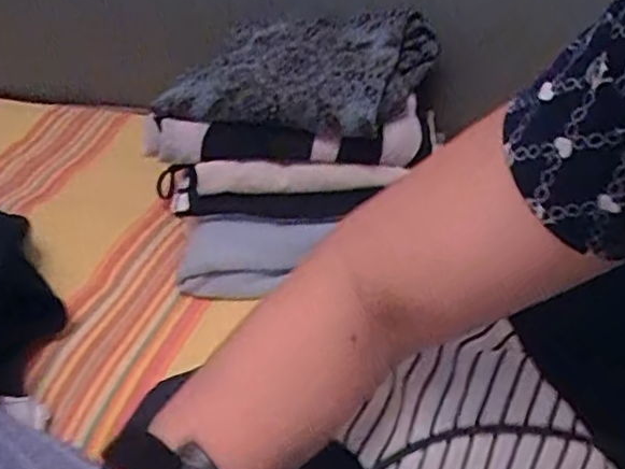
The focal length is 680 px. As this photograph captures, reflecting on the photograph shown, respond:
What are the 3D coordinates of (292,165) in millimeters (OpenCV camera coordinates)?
(-18, -61, 598)

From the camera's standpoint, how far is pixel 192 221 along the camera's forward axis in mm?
639

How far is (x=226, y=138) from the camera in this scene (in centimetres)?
59.4

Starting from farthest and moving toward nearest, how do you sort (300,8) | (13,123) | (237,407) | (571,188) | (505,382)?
(13,123), (300,8), (505,382), (237,407), (571,188)

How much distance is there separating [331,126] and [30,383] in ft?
1.06

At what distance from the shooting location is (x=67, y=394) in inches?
21.34

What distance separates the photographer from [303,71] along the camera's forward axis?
59.7 cm

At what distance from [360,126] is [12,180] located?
0.42m

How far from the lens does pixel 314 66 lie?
603 mm

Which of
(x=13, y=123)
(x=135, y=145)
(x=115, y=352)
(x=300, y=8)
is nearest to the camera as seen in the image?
(x=115, y=352)

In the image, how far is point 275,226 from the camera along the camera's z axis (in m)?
0.61

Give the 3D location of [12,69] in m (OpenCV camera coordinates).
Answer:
(-0.340, -0.187, 0.763)

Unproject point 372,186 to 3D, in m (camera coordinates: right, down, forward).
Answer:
(0.054, -0.043, 0.613)

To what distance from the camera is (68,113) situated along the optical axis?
0.83 meters

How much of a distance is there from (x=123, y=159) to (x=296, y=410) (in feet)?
1.88

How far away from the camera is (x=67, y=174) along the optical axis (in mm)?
785

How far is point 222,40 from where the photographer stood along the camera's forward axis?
2.153 feet

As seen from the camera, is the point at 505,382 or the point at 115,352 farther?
the point at 115,352

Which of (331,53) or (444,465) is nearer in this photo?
(444,465)

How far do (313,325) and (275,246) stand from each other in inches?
11.71

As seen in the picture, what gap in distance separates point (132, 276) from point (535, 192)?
463mm

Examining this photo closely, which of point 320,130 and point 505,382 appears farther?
point 320,130

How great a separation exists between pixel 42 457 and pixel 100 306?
18.9cm
